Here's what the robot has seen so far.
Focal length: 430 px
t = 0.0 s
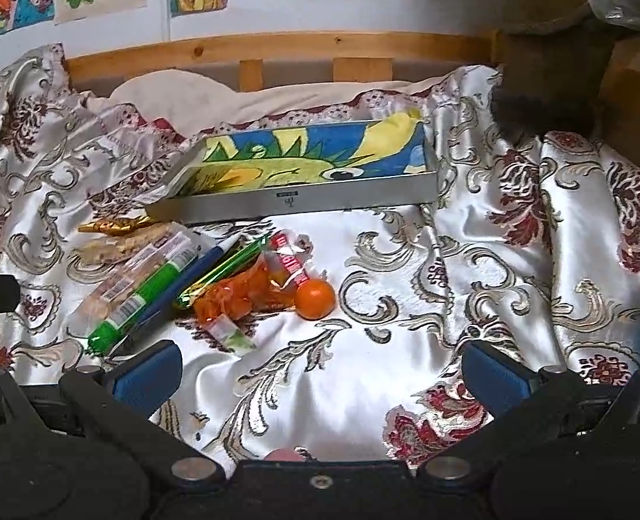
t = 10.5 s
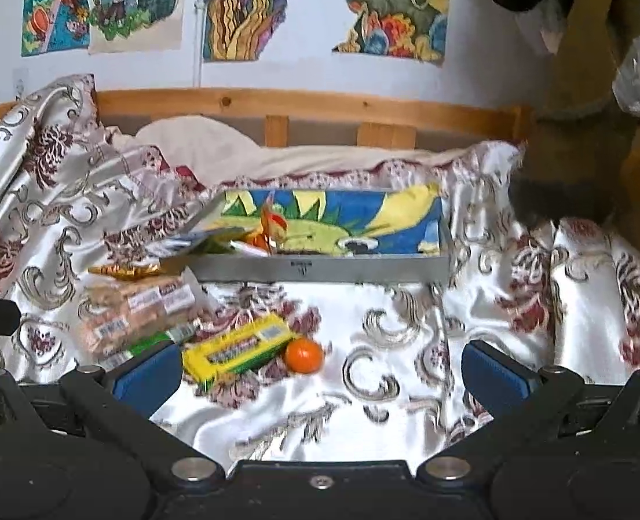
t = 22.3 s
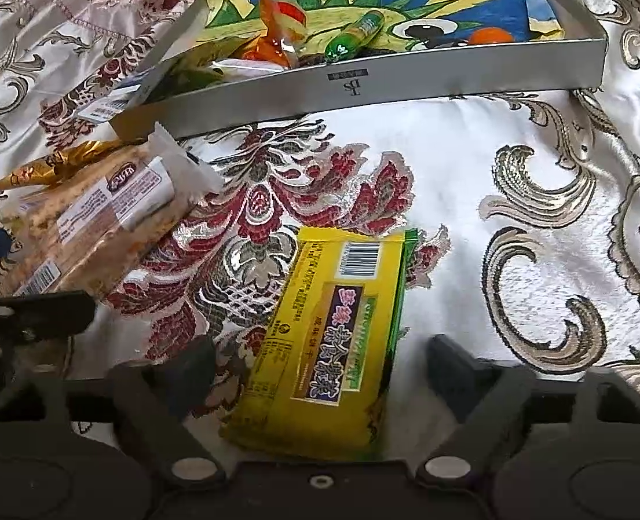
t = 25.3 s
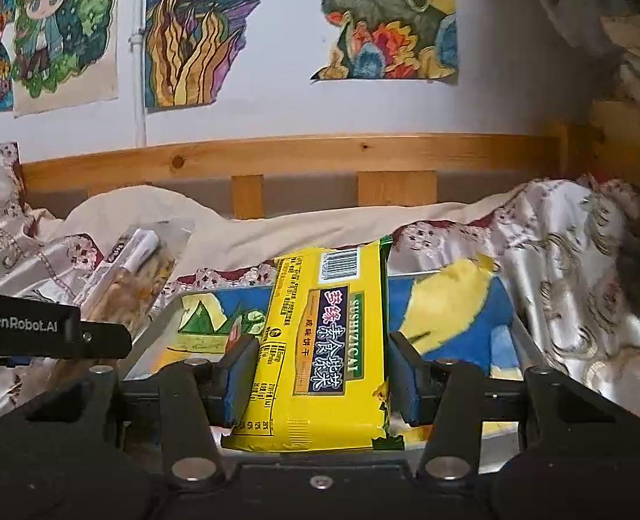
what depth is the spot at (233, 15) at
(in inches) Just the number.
24.2
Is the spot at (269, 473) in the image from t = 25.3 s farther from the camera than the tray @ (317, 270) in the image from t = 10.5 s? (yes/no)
No
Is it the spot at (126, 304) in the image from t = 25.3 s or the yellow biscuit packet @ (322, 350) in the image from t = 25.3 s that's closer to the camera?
yellow biscuit packet @ (322, 350) in the image from t = 25.3 s
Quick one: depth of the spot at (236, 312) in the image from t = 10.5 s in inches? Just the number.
17.1
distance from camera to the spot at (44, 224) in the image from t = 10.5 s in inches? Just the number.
19.3
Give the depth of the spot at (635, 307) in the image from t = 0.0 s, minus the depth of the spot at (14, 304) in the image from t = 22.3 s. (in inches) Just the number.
5.9
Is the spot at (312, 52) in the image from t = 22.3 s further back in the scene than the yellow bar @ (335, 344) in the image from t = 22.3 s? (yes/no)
Yes
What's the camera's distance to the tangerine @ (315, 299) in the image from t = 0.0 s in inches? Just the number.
13.5
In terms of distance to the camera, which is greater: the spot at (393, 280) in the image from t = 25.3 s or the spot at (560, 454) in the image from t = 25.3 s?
spot at (393, 280) in the image from t = 25.3 s
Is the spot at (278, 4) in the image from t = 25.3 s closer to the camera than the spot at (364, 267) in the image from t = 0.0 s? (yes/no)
No
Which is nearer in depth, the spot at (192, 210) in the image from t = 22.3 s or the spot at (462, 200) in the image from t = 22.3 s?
spot at (462, 200) in the image from t = 22.3 s
